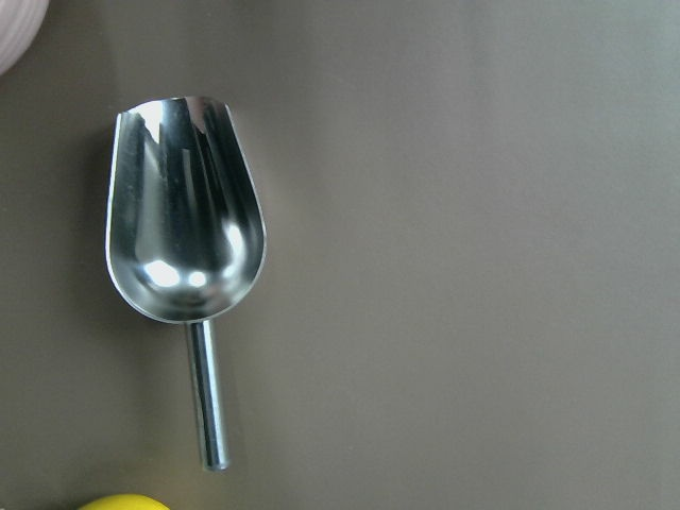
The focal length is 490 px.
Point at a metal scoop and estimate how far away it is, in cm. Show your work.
Location: (185, 227)
Opposite edges: (114, 283), (253, 283)
Size in the image = 253 - 114 = 139 px
Real size: about 8.5 cm
Distance from the camera = focal length * real size / size in the image = 490 * 8.5 / 139 = 30.0 cm
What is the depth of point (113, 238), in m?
0.31
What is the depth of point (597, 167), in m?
0.35
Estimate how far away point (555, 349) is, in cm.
37.2
